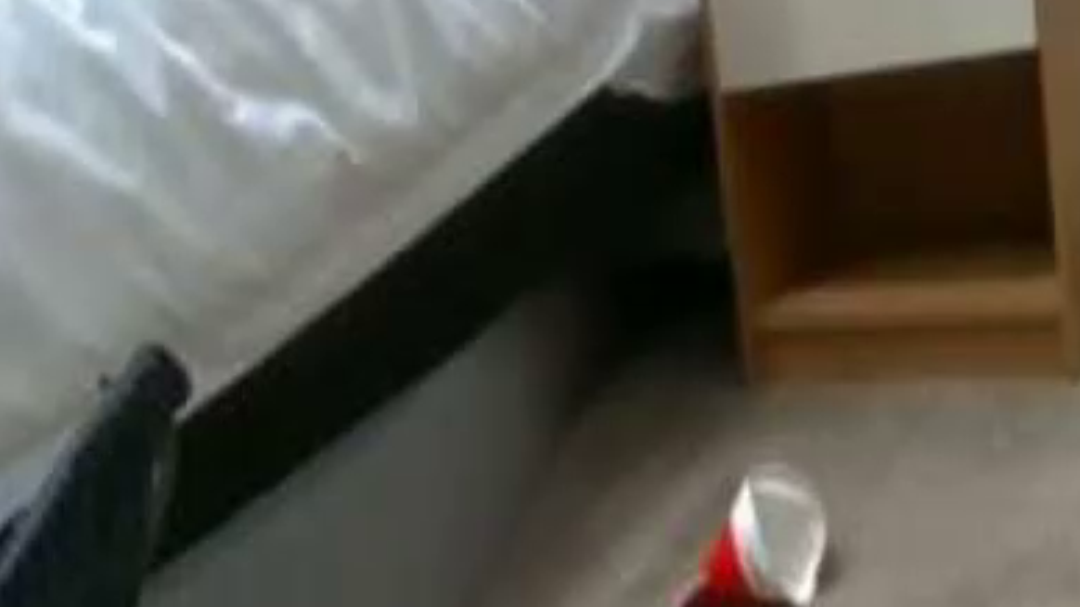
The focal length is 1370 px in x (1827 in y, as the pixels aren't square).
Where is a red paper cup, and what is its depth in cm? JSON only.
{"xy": [761, 566], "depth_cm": 115.8}
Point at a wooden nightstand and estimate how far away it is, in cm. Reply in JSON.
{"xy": [908, 1], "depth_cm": 137.7}
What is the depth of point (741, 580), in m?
1.17
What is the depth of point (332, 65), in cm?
105.0
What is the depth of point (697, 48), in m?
1.51
